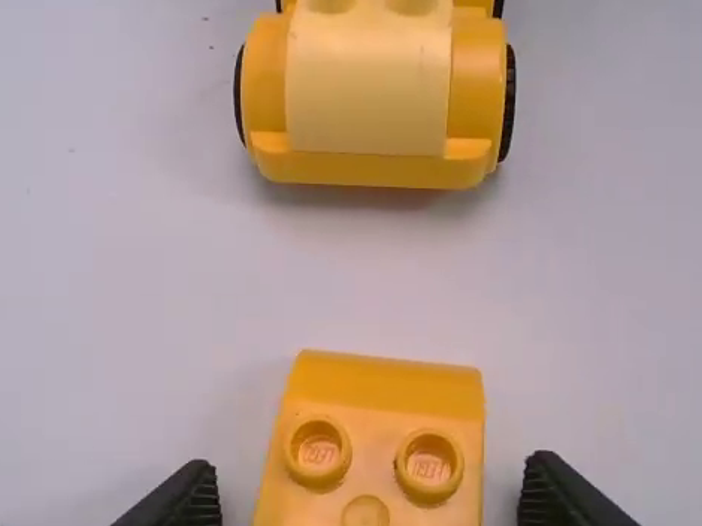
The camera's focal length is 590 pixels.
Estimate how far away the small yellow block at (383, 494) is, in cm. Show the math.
Physical size ≈ 3.1 cm
Edges: (260, 490), (481, 498)
Size in pixels = √((481 − 260)² + (498 − 490)²) = 221 px
Depth = focal length × physical size / size in pixels = 590 × 3.1 / 221 = 8.3 cm
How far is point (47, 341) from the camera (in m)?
0.12
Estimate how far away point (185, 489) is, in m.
0.08
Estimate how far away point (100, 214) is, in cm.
13.8
